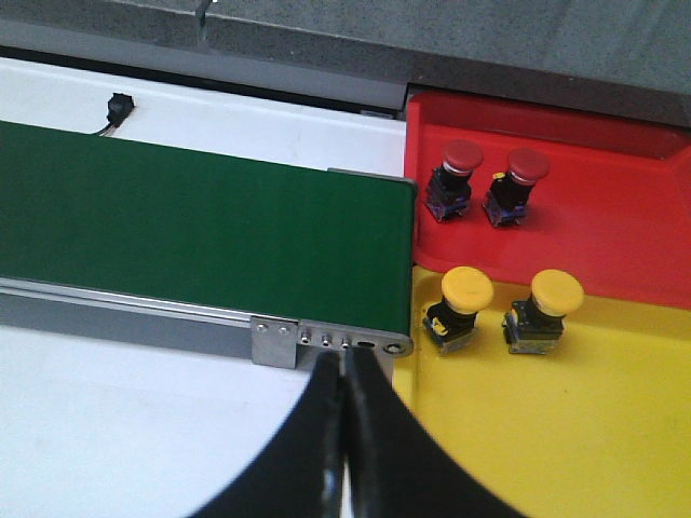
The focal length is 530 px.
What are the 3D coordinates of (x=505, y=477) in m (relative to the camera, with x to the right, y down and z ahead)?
(0.114, 0.161, 0.375)

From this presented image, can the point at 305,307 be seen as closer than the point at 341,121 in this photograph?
Yes

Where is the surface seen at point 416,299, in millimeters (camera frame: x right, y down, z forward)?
(62, 44, 442)

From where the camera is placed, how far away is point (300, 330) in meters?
0.366

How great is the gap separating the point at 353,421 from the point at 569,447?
0.365m

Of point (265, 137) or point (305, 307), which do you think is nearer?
point (305, 307)

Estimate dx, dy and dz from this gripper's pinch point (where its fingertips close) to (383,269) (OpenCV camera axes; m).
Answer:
(0.028, -0.015, 0.279)

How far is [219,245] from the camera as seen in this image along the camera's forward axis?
0.393 m

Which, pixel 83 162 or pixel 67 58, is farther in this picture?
pixel 67 58

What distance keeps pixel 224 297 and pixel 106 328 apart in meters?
0.119

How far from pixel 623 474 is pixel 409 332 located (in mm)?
187

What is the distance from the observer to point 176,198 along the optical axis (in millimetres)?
417

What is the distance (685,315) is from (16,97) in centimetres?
68.2

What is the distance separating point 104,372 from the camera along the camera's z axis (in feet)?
1.304

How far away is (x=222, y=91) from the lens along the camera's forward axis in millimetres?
622

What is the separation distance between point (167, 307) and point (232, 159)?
0.145 meters

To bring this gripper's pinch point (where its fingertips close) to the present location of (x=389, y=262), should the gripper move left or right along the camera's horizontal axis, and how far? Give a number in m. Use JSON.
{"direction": "right", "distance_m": 0.032}

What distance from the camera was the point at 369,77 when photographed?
58.3 centimetres

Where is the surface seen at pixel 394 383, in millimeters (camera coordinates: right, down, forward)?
(38, 99, 385)

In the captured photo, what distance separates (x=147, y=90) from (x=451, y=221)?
371mm

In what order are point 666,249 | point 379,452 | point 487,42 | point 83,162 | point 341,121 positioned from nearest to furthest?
point 379,452
point 83,162
point 666,249
point 487,42
point 341,121

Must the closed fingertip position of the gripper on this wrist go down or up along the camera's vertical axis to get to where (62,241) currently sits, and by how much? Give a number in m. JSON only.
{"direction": "up", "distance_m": 0.036}

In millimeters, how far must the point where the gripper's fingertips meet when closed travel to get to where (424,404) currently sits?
304

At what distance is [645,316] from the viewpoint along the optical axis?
17.69 inches

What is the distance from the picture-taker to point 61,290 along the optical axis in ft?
1.193

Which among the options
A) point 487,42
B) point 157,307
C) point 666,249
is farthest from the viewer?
point 487,42

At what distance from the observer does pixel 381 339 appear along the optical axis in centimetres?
36.2
